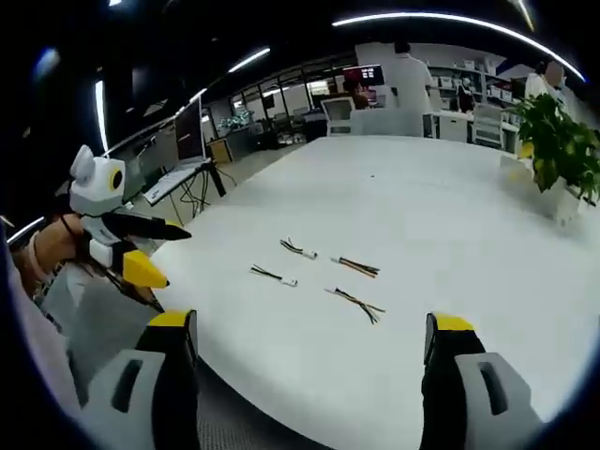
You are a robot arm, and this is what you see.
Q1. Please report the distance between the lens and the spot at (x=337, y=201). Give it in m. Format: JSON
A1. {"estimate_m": 0.48}

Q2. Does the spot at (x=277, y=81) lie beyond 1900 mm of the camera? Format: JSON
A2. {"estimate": true}

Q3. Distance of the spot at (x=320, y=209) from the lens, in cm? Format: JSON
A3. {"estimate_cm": 46}

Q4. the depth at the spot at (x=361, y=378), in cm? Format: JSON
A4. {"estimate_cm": 16}

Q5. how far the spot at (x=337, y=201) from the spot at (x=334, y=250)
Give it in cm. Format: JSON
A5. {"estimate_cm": 17}

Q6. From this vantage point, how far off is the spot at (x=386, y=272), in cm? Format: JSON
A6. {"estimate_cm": 28}

